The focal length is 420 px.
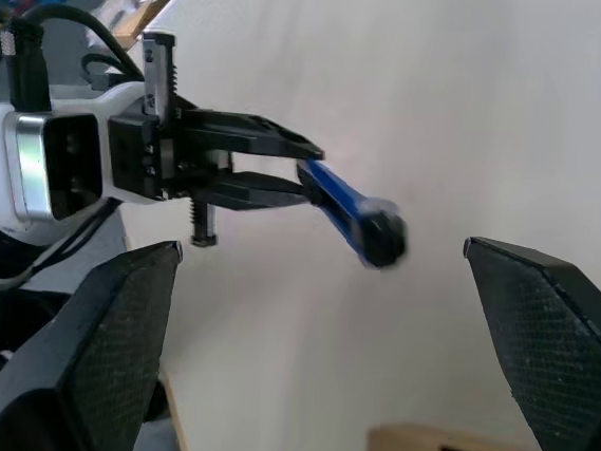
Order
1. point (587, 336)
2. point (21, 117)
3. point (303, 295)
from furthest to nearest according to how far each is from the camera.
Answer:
point (303, 295)
point (21, 117)
point (587, 336)

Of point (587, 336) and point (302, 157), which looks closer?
point (587, 336)

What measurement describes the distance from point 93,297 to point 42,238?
0.256m

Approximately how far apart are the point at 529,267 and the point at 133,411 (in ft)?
0.251

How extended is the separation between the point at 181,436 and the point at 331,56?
1.011 ft

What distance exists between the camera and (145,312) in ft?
0.266

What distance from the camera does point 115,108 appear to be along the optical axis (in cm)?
18.9

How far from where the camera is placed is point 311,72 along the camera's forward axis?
35.3cm

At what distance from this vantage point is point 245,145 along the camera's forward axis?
183mm

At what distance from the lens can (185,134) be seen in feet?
0.623

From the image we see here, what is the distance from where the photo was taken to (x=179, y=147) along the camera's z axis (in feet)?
0.629

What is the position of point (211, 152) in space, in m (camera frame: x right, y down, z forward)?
(-0.041, -0.034, 0.195)

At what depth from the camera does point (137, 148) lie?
0.595 feet

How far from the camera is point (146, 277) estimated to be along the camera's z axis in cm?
8.2

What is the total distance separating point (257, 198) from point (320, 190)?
0.113 feet

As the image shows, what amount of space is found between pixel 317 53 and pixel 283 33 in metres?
0.057

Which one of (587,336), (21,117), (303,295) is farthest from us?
(303,295)

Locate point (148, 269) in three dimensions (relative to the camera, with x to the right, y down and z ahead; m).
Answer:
(-0.030, 0.009, 0.084)

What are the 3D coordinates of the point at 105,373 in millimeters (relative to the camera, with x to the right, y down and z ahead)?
(-30, 23, 65)

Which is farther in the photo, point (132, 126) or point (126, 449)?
point (132, 126)

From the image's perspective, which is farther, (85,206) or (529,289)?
(85,206)

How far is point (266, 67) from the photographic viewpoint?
0.387 meters

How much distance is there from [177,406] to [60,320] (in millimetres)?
263
